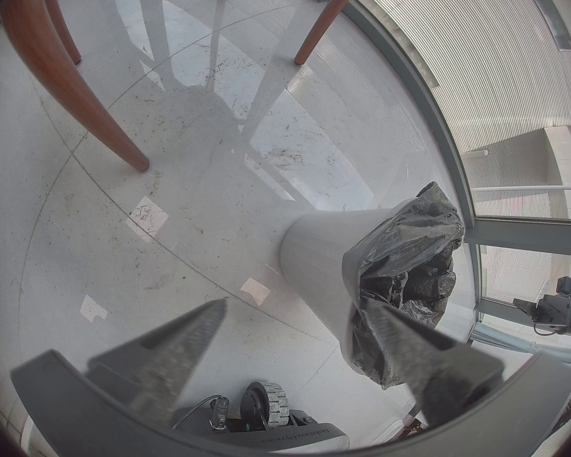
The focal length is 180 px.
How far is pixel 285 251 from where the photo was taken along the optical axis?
0.338 m

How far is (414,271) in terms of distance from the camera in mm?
236

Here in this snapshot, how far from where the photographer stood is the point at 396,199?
500 millimetres

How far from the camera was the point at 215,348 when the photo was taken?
1.117 feet

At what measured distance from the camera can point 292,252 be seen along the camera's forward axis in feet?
1.028
